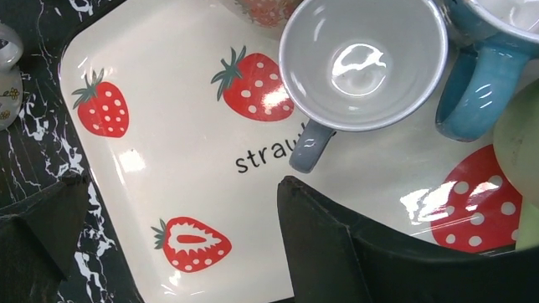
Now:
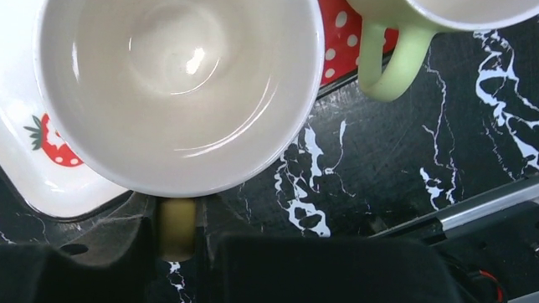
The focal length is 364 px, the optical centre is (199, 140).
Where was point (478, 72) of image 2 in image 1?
out of view
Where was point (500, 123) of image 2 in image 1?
out of view
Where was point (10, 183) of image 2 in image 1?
[130, 272]
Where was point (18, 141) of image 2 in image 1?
[144, 238]
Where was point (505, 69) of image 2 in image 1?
out of view
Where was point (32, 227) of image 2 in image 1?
out of view
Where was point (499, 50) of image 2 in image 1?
out of view
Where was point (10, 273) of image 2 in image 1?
on the gripper
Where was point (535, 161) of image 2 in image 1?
out of view
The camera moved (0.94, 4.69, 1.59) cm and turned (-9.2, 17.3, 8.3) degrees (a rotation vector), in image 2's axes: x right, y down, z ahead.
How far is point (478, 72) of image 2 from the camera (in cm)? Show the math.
Match in image 1: out of view, so can't triangulate
Depth ~ 24.3 cm
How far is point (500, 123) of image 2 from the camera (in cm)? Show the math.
Match in image 1: out of view, so can't triangulate
Depth ~ 25.0 cm
